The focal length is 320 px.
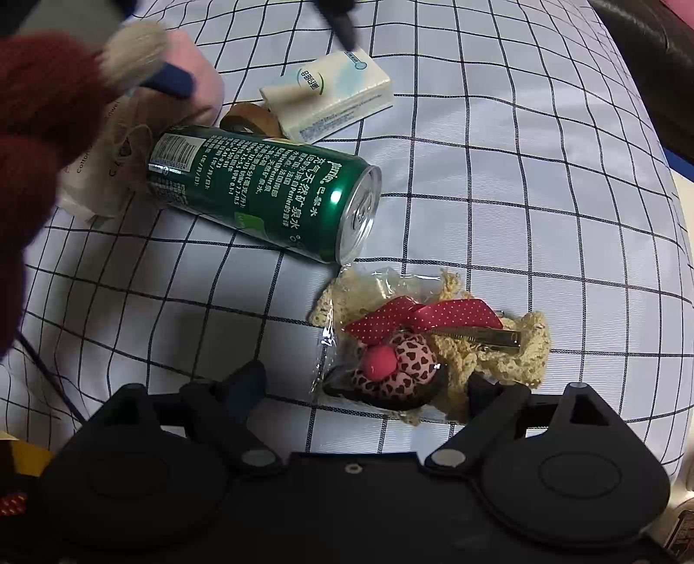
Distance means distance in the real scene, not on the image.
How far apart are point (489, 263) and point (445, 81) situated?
0.108m

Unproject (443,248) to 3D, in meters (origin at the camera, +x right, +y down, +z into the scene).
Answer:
(0.038, -0.017, 0.135)

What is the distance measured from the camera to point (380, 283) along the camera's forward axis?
0.135 metres

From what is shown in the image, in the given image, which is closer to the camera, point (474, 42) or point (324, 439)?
point (324, 439)

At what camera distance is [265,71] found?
170mm

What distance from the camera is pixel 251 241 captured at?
0.481ft

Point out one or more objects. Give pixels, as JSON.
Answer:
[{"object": "green drink can", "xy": [260, 191]}, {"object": "small tissue pack", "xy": [329, 100]}, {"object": "bagged hair clip", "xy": [403, 360]}, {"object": "red knitted sleeve", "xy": [34, 129]}]

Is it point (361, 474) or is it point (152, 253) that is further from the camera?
point (152, 253)

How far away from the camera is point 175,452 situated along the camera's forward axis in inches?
2.07

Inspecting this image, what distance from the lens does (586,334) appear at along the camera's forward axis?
11.7cm

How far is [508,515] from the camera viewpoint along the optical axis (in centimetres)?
3.8

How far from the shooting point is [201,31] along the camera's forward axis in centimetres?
17.3

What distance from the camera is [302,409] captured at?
0.417ft

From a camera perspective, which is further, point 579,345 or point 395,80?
point 395,80

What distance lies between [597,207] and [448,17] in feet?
0.519

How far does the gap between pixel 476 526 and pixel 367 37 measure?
0.233m

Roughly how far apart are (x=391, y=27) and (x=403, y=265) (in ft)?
0.533

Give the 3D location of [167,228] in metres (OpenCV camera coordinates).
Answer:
(-0.102, -0.033, 0.153)
